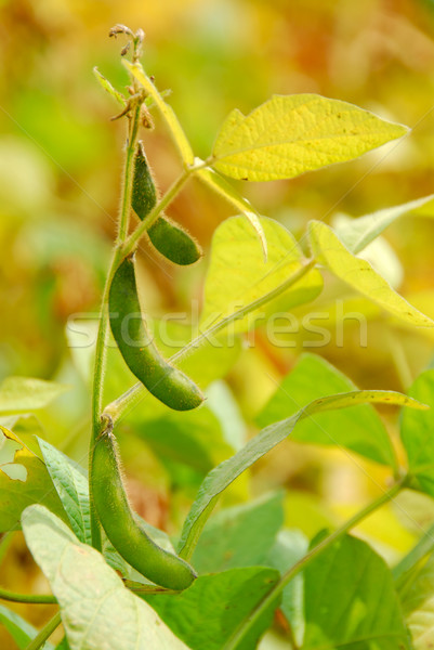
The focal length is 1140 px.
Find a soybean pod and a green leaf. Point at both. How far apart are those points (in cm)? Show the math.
Soybean pod: at (128, 524), depth ≈ 28.7 cm
Green leaf: at (263, 449), depth ≈ 29.0 cm
Difference across the image ≈ 3.9 cm
Depth difference = 29.0 − 28.7 = 0.3 cm
Distance = √(difference across the image² + depth difference²) = √(3.9² + 0.3²) = 3.9 cm
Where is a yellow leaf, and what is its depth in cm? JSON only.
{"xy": [298, 138], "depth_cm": 29.3}
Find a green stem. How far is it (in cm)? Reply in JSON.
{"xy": [105, 313], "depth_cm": 29.5}
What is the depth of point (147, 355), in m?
0.299
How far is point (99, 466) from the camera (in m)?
0.289
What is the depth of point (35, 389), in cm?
37.9
